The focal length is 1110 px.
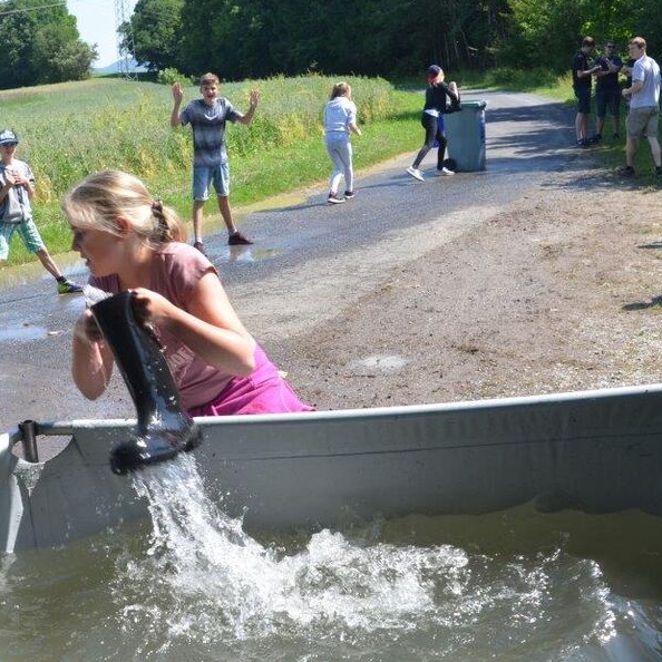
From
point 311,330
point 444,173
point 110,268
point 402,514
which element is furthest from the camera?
point 444,173

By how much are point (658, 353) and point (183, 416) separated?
450 centimetres

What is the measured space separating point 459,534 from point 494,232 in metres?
8.39

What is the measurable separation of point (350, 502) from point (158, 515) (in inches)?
31.7

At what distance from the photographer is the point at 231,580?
4606 millimetres

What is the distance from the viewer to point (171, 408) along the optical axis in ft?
12.3

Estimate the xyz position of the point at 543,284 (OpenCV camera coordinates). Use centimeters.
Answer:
(187, -41, 982)

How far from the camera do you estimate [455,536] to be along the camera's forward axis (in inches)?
182

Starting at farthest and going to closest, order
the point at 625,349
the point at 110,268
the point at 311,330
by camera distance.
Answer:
the point at 311,330, the point at 625,349, the point at 110,268

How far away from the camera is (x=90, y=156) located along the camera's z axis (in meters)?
21.0

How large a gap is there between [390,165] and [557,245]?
37.0 feet

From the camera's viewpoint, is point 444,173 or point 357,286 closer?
point 357,286

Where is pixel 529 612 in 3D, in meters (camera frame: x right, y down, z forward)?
(0.77, 1.09, 4.30)

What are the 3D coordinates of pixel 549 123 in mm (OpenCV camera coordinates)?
(5507, -5227, 28026)

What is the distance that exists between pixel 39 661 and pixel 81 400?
12.0 feet

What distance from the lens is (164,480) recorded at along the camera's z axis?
4.38m

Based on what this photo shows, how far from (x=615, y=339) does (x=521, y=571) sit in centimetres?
368

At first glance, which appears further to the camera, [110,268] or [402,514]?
[402,514]

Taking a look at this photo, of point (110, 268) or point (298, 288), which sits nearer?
point (110, 268)

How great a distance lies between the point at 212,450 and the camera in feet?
14.5

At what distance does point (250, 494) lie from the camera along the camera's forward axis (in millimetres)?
4610

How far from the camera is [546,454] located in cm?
433

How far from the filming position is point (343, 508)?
15.0 ft
